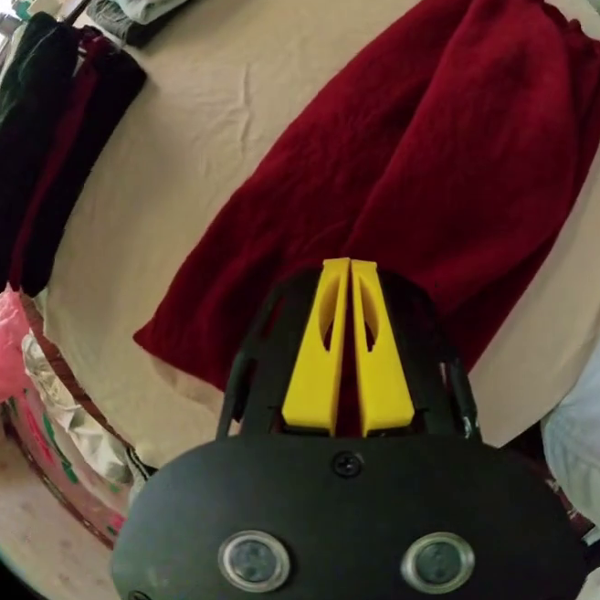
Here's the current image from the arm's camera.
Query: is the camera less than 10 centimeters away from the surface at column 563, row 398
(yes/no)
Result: no
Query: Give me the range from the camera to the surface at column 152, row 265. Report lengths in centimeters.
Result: 26.3 centimeters
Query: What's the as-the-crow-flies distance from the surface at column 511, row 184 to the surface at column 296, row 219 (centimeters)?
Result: 19.0 centimeters
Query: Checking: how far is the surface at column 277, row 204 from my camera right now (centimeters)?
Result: 20.0 centimeters
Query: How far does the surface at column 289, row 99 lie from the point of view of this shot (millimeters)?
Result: 204 millimeters
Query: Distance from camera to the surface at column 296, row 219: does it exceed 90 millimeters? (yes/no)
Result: yes
